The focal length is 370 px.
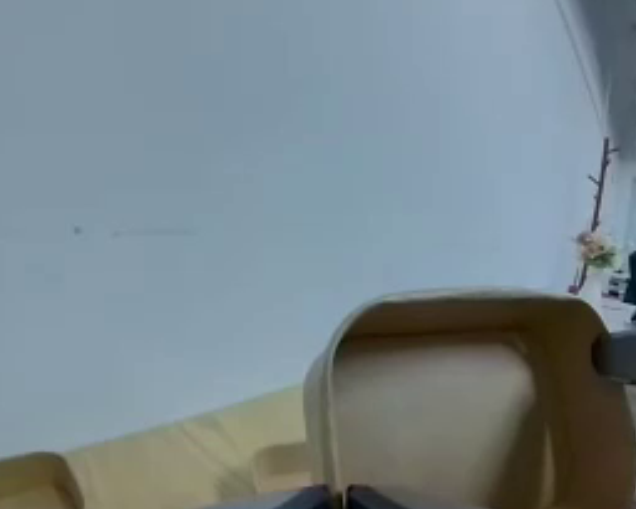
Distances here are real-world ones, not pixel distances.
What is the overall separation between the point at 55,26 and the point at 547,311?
0.455 meters

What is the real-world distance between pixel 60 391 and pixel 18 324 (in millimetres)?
86

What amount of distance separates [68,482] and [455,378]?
356mm

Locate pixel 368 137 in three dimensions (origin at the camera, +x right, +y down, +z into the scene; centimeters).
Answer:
(8.5, -20.0, 62.8)

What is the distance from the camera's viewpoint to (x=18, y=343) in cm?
30.9

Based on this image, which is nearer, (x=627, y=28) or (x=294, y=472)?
(x=294, y=472)

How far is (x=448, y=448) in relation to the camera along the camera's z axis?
143 mm

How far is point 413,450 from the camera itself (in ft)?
0.459

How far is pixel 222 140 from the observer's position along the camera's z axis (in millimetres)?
443

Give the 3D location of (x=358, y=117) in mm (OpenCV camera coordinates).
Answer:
(65, -225, 602)

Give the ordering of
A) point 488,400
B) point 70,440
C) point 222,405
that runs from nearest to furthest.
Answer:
point 488,400 < point 70,440 < point 222,405

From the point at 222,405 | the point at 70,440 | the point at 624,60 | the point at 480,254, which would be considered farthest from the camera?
the point at 624,60

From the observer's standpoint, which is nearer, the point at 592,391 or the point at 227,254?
the point at 592,391

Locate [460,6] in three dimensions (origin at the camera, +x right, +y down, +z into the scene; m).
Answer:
(0.329, -0.599, 0.784)

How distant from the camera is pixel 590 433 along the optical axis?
148 millimetres

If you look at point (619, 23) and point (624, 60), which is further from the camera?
point (624, 60)

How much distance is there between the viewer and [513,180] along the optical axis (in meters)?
1.175

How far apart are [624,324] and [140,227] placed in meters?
1.556

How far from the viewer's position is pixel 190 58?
396mm

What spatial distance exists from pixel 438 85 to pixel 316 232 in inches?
18.09

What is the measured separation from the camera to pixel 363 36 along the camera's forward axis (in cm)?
58.0

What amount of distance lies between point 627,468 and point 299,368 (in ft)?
1.644

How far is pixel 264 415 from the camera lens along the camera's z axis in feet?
1.591
